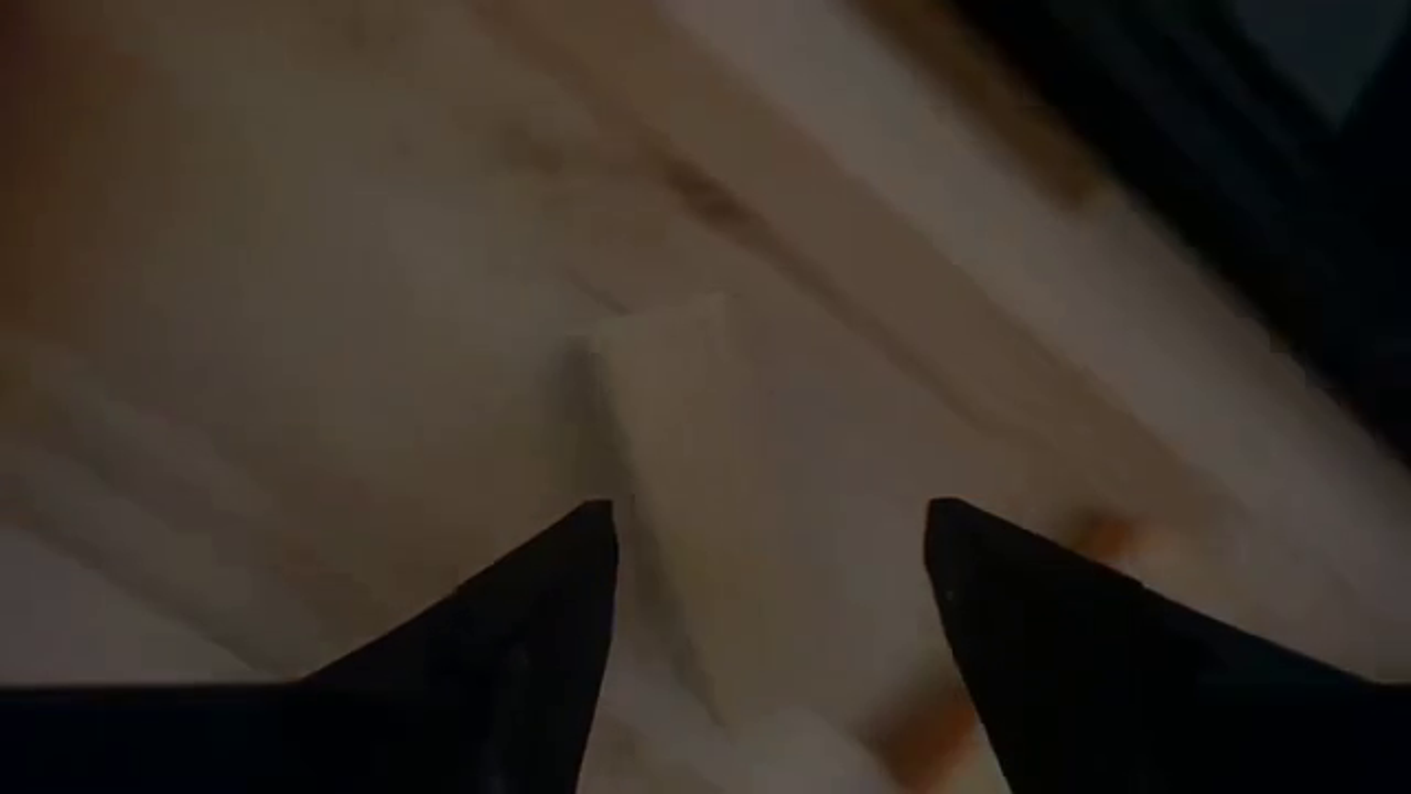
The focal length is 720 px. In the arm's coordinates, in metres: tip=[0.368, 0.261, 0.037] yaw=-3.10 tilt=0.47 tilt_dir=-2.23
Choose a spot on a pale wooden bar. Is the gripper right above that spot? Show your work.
Pale wooden bar: at (673, 442)
Spot straight below the gripper: (730, 509)
Error right in the picture ≈ -0.011 m
Error up in the picture ≈ 0.012 m
Picture right, in the arm's axes = (cos(yaw), sin(yaw)) = (cos(-3.10), sin(-3.10)) = (-0.999, -0.042)
Picture up, in the arm's axes = (-sin(yaw), cos(yaw)) = (0.042, -0.999)
Move = error right * picture right + error up * picture up = -0.011 * (-0.999, -0.042) + 0.012 * (0.042, -0.999) = (0.011, -0.012) m
Target = tip + move = (0.368, 0.261) + (0.011, -0.012) = (0.379, 0.249) m
Distance to move = sqrt(0.011^2 + (-0.012)^2) = 0.016 m
Lined up (within 0.02 m)? 0.016 < 0.02, so yes
